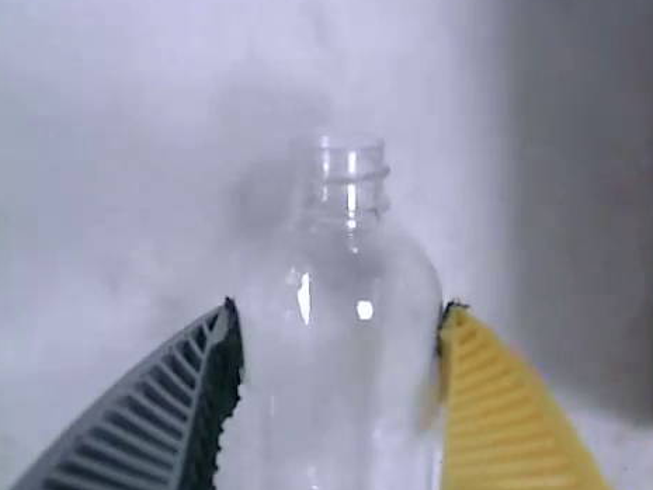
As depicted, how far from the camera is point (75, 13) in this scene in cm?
12.5

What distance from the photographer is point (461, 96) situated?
0.129 m

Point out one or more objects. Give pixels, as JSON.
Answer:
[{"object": "bare bottle", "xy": [346, 256]}]

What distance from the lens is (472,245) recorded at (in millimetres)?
138

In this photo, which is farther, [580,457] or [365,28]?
[365,28]

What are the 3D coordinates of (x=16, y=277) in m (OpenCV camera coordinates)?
(-0.069, 0.007, 0.140)

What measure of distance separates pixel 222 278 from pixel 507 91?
0.072 metres

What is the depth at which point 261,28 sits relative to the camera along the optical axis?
0.413ft

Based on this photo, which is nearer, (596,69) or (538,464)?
(538,464)

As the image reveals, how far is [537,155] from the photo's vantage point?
13.2 centimetres

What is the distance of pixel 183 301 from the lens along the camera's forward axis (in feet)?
0.470

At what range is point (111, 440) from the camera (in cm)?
9.2

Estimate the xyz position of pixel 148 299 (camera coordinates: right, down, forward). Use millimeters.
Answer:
(-40, 12, 143)

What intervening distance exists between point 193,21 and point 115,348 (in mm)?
75

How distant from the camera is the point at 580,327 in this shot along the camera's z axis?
0.145 m

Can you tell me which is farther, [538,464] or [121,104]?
[121,104]
